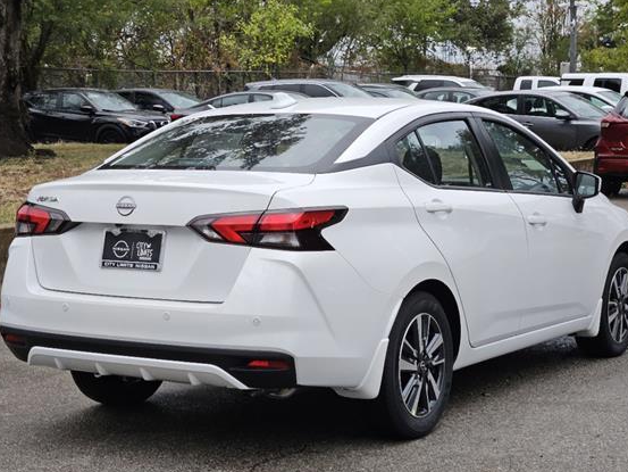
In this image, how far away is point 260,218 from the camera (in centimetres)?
501

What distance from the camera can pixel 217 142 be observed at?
5.94m

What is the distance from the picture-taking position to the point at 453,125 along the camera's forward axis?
21.1 feet

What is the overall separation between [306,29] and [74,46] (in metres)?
7.77

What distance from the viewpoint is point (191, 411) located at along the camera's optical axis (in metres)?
6.30

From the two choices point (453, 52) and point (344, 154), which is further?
point (453, 52)

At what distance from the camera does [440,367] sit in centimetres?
577

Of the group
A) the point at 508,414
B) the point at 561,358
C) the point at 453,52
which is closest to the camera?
the point at 508,414

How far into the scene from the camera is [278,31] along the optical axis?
4027 centimetres

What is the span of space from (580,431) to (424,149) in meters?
1.57

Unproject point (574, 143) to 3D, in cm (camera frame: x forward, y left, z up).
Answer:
(2290, -492, 174)

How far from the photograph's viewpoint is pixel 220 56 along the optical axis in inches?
1705

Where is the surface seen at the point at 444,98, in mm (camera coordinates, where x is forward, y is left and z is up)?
(29970, -3234, 3403)

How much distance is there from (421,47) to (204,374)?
54.1 meters

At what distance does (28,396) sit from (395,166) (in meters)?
2.50

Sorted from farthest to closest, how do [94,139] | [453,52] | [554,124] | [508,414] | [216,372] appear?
1. [453,52]
2. [94,139]
3. [554,124]
4. [508,414]
5. [216,372]

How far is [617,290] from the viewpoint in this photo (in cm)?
761

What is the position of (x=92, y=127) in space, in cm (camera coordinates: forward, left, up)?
(2802, 513, 250)

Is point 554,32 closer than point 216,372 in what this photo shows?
No

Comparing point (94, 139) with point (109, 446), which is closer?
point (109, 446)

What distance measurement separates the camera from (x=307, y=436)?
5.78 metres

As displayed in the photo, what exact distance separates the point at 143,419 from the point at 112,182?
1.40 m

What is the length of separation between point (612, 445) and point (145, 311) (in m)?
2.23
